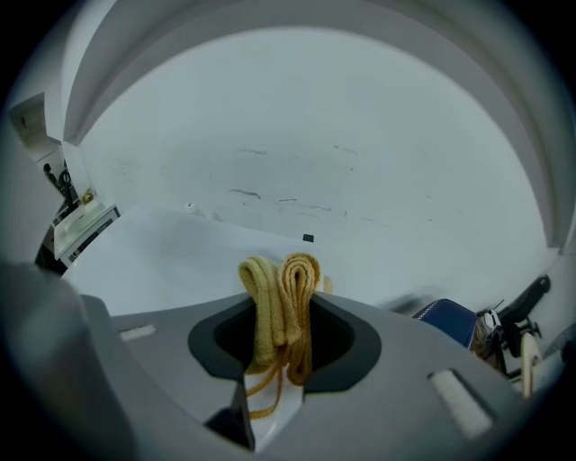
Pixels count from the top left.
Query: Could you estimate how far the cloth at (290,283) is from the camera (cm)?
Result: 9.4cm
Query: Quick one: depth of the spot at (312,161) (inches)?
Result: 9.5in
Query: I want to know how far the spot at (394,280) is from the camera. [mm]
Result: 387mm
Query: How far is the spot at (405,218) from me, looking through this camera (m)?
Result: 0.259m
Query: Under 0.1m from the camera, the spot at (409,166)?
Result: No
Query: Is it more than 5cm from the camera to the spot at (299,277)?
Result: Yes
